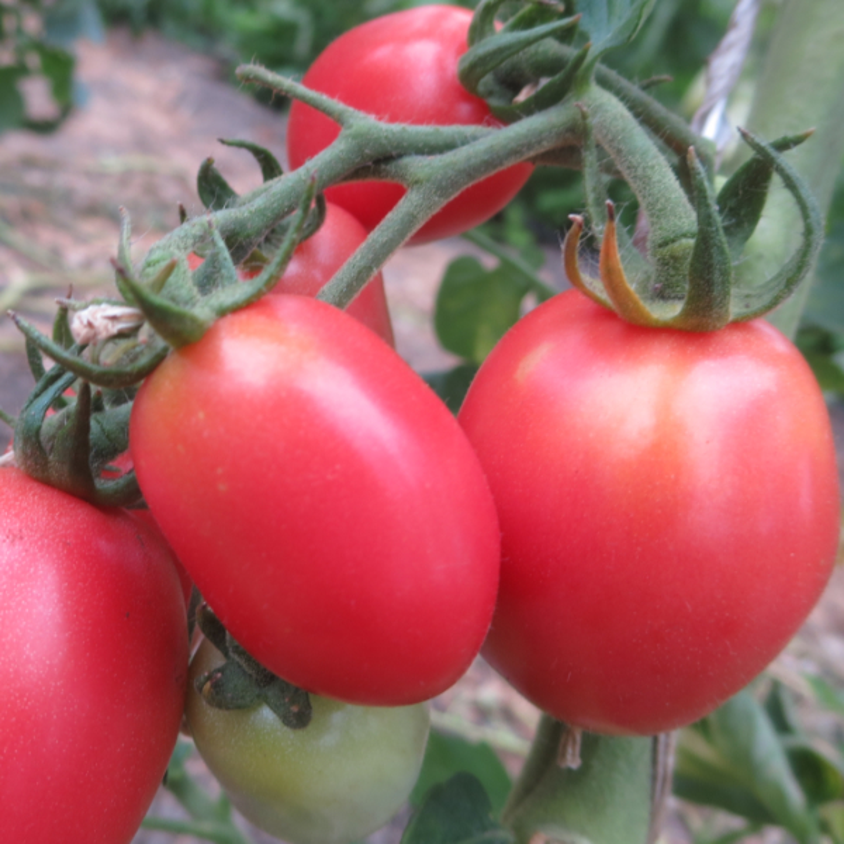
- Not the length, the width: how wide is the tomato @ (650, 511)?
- 6.0 centimetres
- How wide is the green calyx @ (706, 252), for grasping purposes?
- 3.6 centimetres
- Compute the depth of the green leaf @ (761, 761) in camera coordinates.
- 30.5 centimetres
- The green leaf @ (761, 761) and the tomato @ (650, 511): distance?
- 15.3 centimetres
